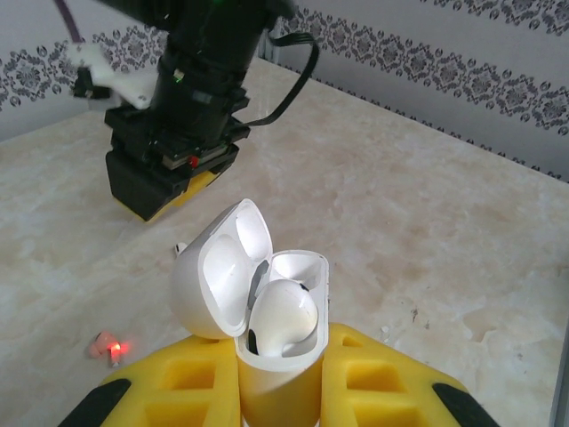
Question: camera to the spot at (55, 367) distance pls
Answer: 0.285 meters

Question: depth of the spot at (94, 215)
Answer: 0.409 meters

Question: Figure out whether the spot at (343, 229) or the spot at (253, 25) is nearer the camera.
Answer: The spot at (253, 25)

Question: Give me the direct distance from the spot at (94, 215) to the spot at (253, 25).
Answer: 0.305 meters

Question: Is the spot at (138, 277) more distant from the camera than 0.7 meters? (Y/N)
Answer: N

